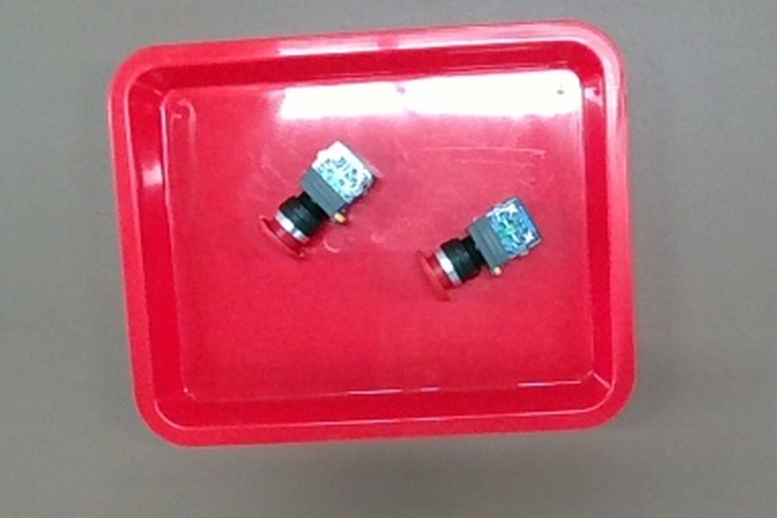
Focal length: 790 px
- width (the red tray): 33 centimetres
- measured depth of the red tray: 55 centimetres
